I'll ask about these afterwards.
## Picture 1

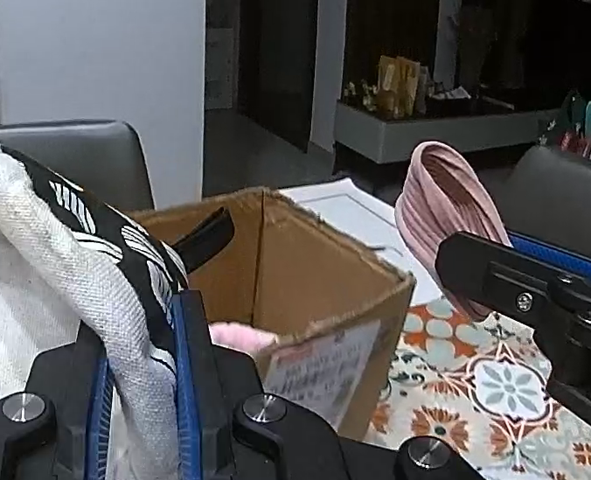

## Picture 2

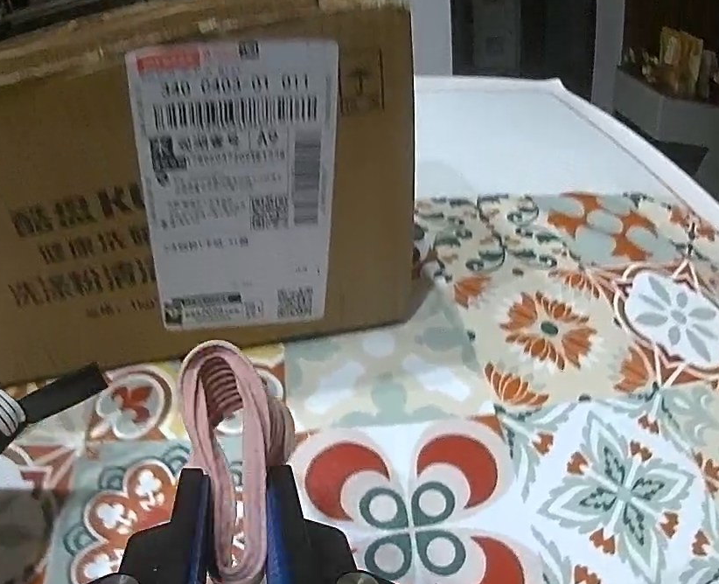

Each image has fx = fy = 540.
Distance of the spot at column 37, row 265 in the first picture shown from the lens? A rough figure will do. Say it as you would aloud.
ten centimetres
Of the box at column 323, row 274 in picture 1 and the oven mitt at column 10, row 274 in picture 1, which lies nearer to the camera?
the oven mitt
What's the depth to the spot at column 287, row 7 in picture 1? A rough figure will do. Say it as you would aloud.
two hundred ninety-nine centimetres
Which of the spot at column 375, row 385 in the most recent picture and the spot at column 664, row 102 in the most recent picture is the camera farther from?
the spot at column 664, row 102 in the most recent picture
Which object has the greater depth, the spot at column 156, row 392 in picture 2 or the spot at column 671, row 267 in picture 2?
the spot at column 671, row 267 in picture 2
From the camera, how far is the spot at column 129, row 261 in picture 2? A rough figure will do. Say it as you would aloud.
twenty-one centimetres
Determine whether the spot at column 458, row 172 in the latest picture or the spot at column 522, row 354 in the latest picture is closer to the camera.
the spot at column 522, row 354 in the latest picture
